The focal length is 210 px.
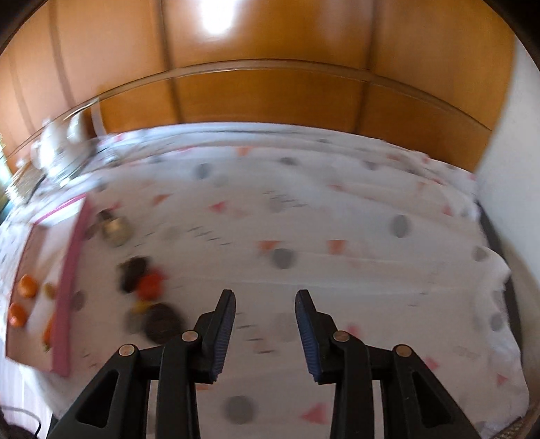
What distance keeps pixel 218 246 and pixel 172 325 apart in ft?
0.37

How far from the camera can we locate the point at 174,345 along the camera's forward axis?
0.06 m

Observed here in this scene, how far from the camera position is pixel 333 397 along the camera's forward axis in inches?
5.61

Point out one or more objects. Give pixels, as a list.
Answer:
- tray (69, 274)
- carrot (48, 331)

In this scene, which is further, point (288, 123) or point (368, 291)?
point (288, 123)

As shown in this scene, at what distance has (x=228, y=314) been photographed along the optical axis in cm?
9.4

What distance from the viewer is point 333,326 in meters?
0.08

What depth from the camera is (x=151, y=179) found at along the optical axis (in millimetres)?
340

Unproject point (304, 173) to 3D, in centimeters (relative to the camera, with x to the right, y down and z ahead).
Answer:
(5.4, -7.2, 32.5)

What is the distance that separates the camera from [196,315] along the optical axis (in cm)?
19.8

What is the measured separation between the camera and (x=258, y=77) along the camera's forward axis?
35.1 centimetres

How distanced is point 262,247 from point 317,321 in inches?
6.90

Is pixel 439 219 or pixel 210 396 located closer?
pixel 210 396

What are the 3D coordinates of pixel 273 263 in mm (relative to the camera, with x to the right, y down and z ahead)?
(4, 51, 242)

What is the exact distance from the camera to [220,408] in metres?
0.13

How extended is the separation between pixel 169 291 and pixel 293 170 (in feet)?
0.80

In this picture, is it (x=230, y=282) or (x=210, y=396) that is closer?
(x=210, y=396)

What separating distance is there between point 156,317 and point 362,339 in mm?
207
